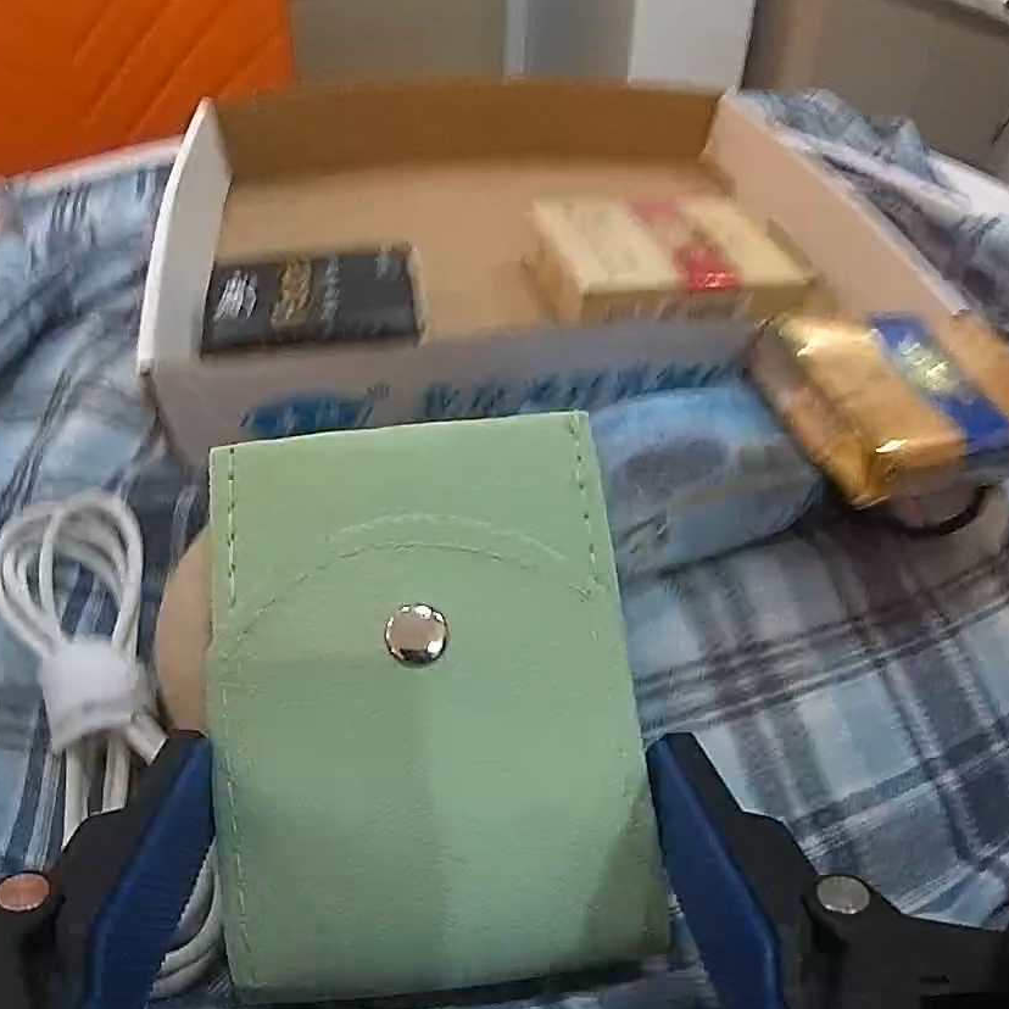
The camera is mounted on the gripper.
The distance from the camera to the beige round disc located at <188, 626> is 14.8 cm.
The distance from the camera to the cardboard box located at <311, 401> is 17.9 cm.
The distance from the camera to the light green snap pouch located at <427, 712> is 11.3 cm.
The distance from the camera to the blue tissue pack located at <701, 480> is 16.3 cm.
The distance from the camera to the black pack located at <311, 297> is 20.7 cm.
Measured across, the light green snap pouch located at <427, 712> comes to 6.7 cm.
